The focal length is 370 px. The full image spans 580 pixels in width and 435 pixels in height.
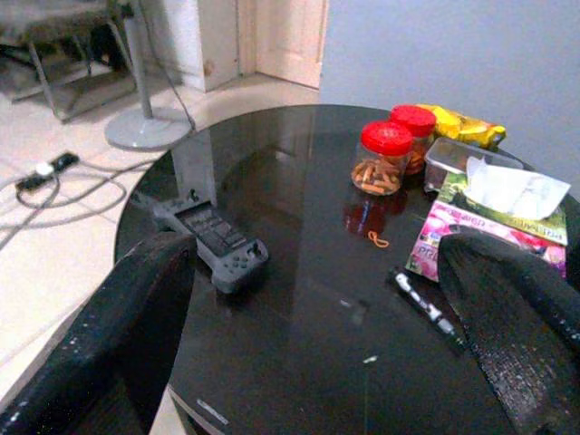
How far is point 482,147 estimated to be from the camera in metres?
0.612

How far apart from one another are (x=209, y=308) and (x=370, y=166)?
0.314 meters

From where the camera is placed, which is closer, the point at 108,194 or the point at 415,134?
the point at 415,134

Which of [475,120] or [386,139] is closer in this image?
[386,139]

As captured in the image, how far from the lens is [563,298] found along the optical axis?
65mm

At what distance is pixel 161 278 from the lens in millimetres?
74

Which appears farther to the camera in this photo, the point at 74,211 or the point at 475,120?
the point at 74,211

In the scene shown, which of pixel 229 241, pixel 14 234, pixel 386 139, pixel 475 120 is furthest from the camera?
pixel 14 234

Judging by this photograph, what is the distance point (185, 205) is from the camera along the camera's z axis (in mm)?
464

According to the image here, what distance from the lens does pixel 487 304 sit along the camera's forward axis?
80 millimetres

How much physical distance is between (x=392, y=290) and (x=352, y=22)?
732 mm

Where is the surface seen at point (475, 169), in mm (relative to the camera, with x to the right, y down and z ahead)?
(259, -63, 511)

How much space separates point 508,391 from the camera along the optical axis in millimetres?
74

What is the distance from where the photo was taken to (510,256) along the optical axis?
0.076m

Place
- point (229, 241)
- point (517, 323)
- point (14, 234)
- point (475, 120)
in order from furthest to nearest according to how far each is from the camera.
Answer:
1. point (14, 234)
2. point (475, 120)
3. point (229, 241)
4. point (517, 323)

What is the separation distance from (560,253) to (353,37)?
2.288 feet

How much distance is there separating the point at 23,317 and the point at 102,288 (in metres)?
1.046

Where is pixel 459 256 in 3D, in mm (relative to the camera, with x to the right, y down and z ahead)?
(42, 10, 90)

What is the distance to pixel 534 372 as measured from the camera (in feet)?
0.219

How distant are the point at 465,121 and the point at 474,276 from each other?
62.9cm

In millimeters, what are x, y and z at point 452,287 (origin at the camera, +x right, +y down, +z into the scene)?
(42, 18, 94)

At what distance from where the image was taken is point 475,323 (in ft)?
0.278

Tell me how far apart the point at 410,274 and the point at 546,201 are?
0.210 metres
